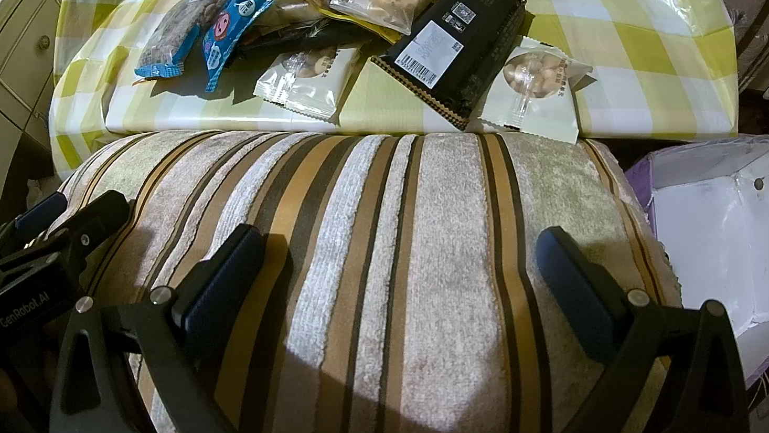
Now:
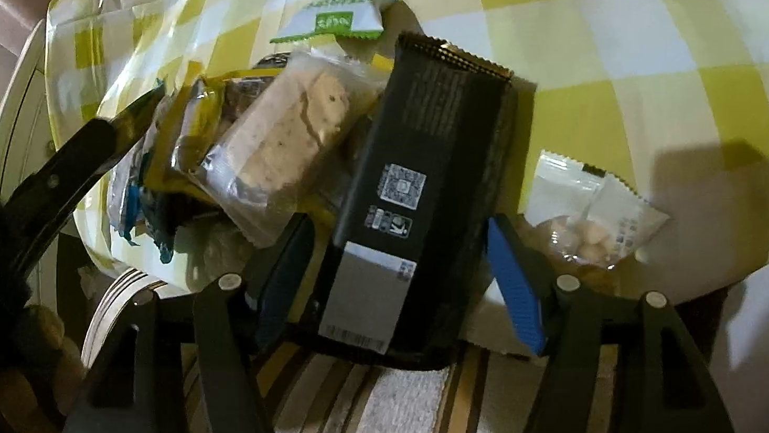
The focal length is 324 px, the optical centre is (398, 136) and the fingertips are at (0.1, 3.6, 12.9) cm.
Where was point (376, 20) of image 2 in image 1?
out of view
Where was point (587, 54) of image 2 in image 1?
[544, 1]
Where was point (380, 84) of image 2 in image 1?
out of view
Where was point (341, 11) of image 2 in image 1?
out of view
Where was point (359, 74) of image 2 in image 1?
out of view
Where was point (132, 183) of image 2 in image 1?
[198, 24]
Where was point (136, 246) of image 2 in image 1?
[158, 95]
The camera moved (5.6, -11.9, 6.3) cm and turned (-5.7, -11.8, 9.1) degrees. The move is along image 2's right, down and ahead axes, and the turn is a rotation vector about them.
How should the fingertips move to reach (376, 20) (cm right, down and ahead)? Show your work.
Same point in image 1: out of view, so can't triangulate
Estimated depth ≈ 15.6 cm
Right of the camera ≈ -1.1 cm
Down from the camera ≈ -5.9 cm
Offset = (right, down, depth) − fingertips = (-1.1, -5.9, 15.6) − (0.1, 3.6, 12.9) = (-1.2, -9.5, 2.7) cm
Between the fingers? no
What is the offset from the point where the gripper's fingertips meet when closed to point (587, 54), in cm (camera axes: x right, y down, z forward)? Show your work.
Same point in image 1: (544, 1)
Lens distortion: too large to triangulate
Estimated depth ≈ 13.5 cm
Right of the camera ≈ 9.2 cm
Down from the camera ≈ -4.0 cm
Offset = (right, down, depth) − fingertips = (9.2, -4.0, 13.5) − (0.1, 3.6, 12.9) = (9.1, -7.6, 0.6) cm
Between the fingers? no
